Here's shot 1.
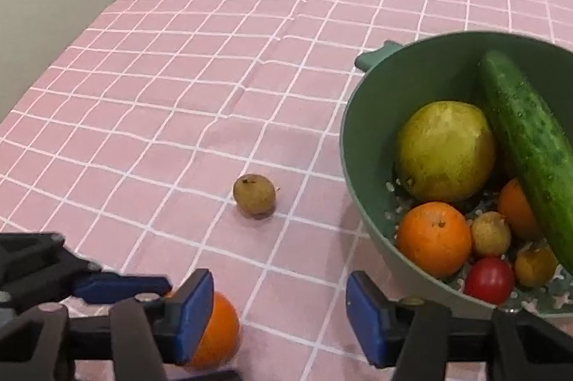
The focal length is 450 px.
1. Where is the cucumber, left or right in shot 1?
right
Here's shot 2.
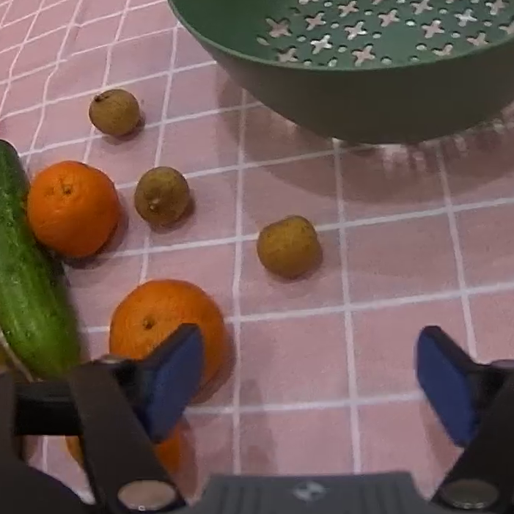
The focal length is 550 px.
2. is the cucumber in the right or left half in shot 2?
left
